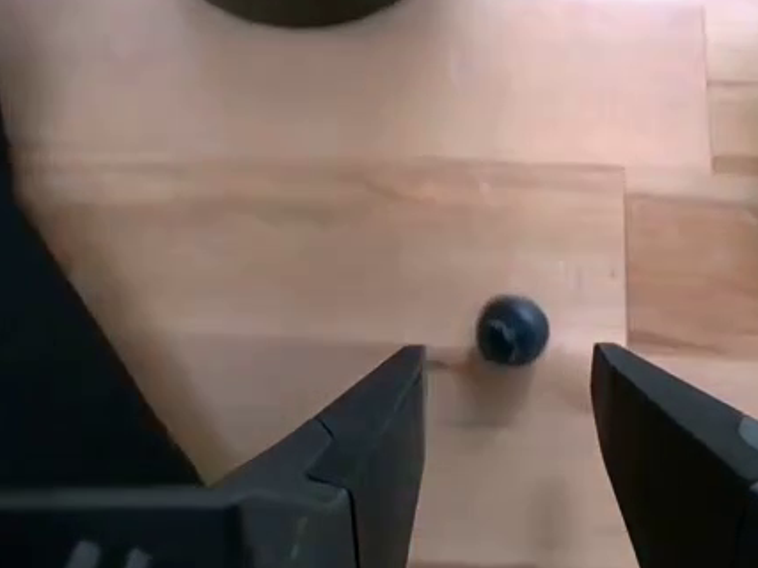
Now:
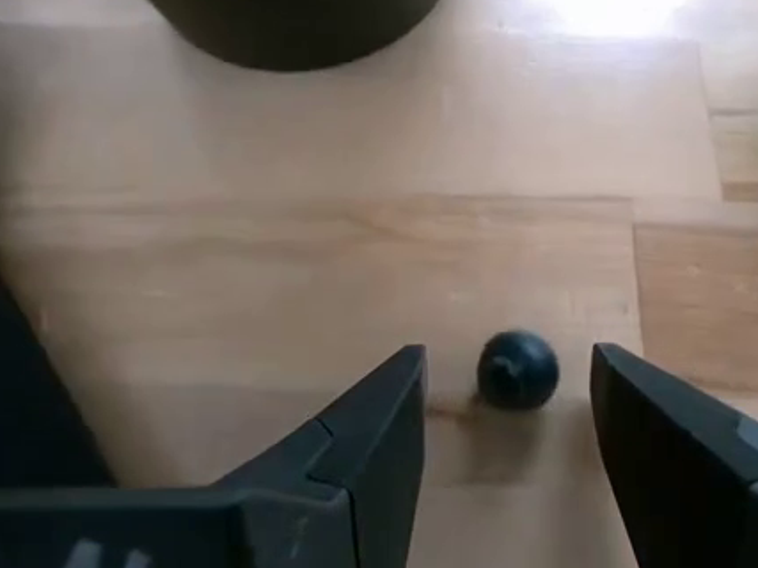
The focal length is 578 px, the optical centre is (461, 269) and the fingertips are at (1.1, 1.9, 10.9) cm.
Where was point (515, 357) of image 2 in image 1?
[510, 322]
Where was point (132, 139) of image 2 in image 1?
[147, 95]
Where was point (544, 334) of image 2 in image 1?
[537, 297]
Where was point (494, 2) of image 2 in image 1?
out of view
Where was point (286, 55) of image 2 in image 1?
[294, 12]
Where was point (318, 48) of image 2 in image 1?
[324, 6]
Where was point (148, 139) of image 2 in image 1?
[162, 95]
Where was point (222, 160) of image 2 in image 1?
[235, 119]
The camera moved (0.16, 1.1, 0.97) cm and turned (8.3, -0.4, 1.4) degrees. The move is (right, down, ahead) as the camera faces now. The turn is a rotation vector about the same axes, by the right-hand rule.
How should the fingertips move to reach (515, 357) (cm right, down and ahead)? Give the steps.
Match in image 1: (510, 322)
Lens distortion: small
Corrected for the turn = (510, 322) rotated by (-8.3, 0.4, -1.4) degrees = (518, 407)
Disparity in y = 407 − 357 = 50 px
Pixels from centre = 407 − 269 = 138 px
Depth = (focal length × move down − pixels from centre × move ahead) ÷ disparity = (578 × 1.1 − 138 × 0.97) ÷ 50 = (635.8 − 133.86) ÷ 50 = 501.94 ÷ 50 = 10.0 cm
Right of the camera = (x − centre x) × depth ÷ focal length = (515 − 461) × 10.0 ÷ 578 = 0.9 cm
Down from the camera = (y − centre y) × depth ÷ focal length = (357 − 269) × 10.0 ÷ 578 = 1.5 cm
Offset = (right, down, depth) − fingertips = (0.9, 1.5, 10.0) − (1.1, 1.9, 10.9) = (-0.2, -0.4, -0.9) cm
Between the fingers? yes
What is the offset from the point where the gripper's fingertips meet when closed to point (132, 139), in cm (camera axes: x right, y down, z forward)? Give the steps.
Match in image 1: (147, 95)
Lens distortion: small
Corrected for the turn = (147, 95) rotated by (-8.3, 0.4, -1.4) degrees = (159, 191)
Disparity in y = 191 − 139 = 52 px
Pixels from centre = 191 − 269 = -78 px
Depth = (focal length × move down − pixels from centre × move ahead) ÷ disparity = (578 × 1.1 − (-78) × 0.97) ÷ 52 = (635.8 − (-75.66)) ÷ 52 = 711.46 ÷ 52 = 13.7 cm
Right of the camera = (x − centre x) × depth ÷ focal length = (132 − 461) × 13.7 ÷ 578 = -7.8 cm
Down from the camera = (y − centre y) × depth ÷ focal length = (139 − 269) × 13.7 ÷ 578 = -3.1 cm
Offset = (right, down, depth) − fingertips = (-7.8, -3.1, 13.7) − (1.1, 1.9, 10.9) = (-8.9, -5.0, 2.8) cm
Between the fingers? no
